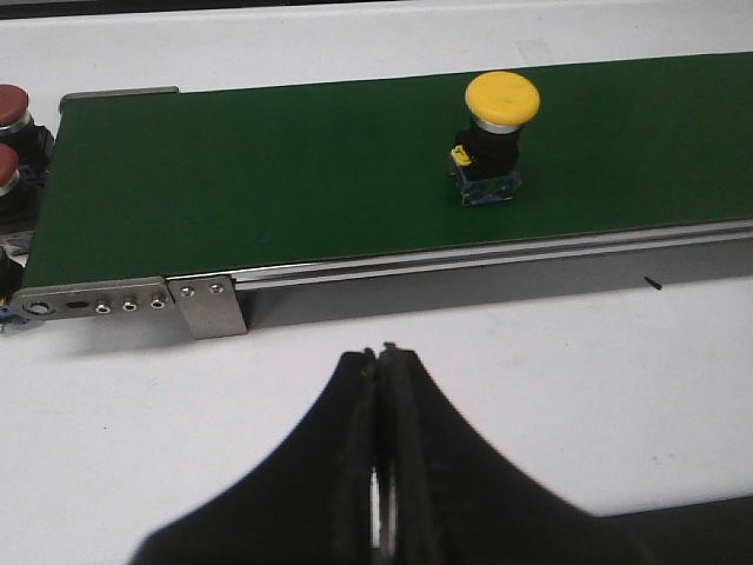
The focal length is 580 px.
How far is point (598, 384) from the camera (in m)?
0.36
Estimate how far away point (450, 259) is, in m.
0.33
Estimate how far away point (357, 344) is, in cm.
37.1
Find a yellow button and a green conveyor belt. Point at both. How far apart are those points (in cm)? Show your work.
Yellow button: at (500, 97), depth ~ 30.5 cm
Green conveyor belt: at (231, 179), depth ~ 35.4 cm
Gap in the image plane ~ 15.9 cm
Depth gap = 35.4 - 30.5 = 4.9 cm
Distance = sqrt(gap in the image plane**2 + depth gap**2) = sqrt(15.9**2 + 4.9**2) = 16.6 cm
